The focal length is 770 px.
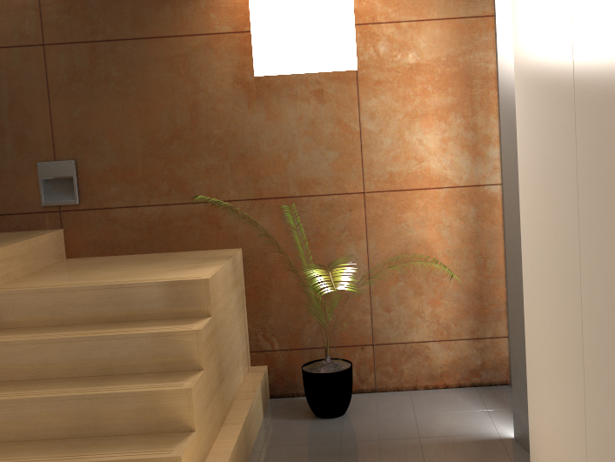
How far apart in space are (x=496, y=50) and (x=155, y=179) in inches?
83.4

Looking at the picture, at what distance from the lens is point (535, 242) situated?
2.66 meters

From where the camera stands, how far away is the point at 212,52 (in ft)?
14.7

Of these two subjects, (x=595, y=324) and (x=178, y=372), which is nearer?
(x=595, y=324)

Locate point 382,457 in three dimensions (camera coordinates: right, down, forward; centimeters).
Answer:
(36, 109, 372)

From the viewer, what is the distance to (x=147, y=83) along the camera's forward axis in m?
4.54

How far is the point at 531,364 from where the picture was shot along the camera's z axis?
2857 millimetres

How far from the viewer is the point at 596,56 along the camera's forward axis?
1848 millimetres

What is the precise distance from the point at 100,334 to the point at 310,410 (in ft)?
4.87

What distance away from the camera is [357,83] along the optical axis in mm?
4452

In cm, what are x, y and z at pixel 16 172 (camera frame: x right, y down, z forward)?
(-171, -35, 465)

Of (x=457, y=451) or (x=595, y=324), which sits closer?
(x=595, y=324)

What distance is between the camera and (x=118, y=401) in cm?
320

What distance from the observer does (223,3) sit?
14.6 feet

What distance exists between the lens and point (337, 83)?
14.6ft

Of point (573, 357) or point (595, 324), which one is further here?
point (573, 357)

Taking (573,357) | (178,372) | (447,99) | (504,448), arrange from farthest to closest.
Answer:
(447,99), (504,448), (178,372), (573,357)

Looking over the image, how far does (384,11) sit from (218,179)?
137 centimetres

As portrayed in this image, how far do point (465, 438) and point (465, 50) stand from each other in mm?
2158

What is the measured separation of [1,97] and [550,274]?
3467mm

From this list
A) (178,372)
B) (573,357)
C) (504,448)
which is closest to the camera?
(573,357)

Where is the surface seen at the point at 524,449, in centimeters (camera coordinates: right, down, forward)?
(104, 105, 367)

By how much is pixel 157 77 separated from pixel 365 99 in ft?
4.01
